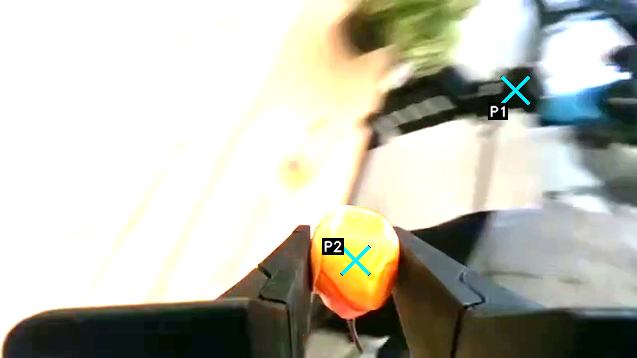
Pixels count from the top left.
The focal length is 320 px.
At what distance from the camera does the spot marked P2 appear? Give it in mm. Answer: 85 mm.
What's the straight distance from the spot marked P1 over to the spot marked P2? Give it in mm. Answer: 678 mm.
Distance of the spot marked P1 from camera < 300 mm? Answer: No.
